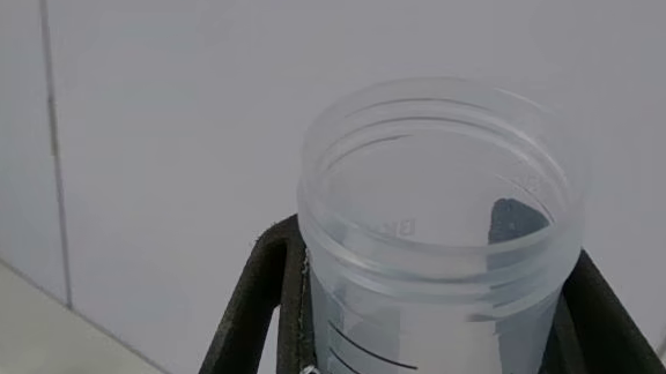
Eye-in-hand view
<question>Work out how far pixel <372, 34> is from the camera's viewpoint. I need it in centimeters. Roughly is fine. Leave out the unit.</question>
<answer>36</answer>
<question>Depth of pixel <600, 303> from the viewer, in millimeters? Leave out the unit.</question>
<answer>139</answer>
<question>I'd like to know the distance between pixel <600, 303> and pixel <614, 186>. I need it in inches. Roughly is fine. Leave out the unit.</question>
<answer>8</answer>
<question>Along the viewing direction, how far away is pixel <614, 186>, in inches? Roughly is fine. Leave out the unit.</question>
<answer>13</answer>
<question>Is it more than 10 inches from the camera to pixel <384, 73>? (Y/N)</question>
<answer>Y.</answer>
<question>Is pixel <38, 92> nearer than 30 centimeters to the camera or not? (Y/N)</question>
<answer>N.</answer>
